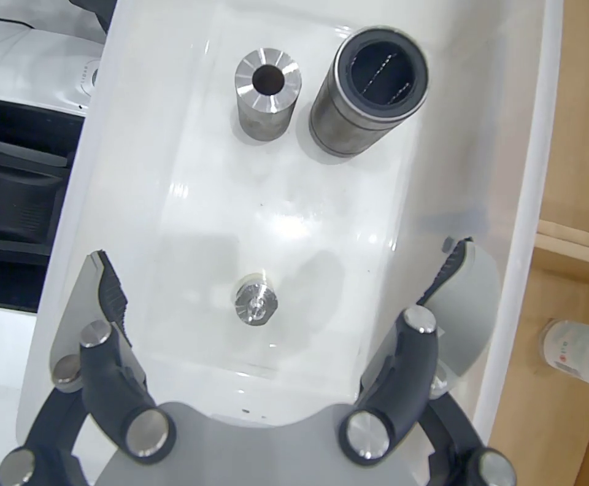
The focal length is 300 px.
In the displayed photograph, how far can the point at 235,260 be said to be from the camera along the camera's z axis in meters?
0.21

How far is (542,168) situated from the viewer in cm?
13.1

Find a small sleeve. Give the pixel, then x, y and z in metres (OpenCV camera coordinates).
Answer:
(267, 95), at (-0.017, -0.088, 0.171)

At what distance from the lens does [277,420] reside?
220 millimetres

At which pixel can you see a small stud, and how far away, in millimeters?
(256, 304), 168 millimeters

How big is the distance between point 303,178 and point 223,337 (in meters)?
0.13

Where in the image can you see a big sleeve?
(370, 95)

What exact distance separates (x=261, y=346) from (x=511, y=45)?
0.24m

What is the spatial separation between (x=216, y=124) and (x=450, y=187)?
164 mm

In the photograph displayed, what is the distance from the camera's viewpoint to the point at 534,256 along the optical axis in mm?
193

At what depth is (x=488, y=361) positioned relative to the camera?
5.19 inches

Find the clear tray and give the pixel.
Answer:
(529, 165)

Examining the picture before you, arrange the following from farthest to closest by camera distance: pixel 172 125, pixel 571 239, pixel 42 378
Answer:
pixel 172 125
pixel 571 239
pixel 42 378

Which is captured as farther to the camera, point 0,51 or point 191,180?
point 0,51

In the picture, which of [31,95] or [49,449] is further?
[31,95]

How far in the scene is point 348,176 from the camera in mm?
221

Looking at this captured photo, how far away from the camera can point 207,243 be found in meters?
0.21

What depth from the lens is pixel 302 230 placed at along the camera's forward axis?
21.8cm

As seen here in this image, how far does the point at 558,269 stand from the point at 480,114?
5.20 inches

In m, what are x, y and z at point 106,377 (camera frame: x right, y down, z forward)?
(-0.047, 0.034, 0.070)

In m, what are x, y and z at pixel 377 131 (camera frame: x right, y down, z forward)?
(0.045, -0.061, 0.162)
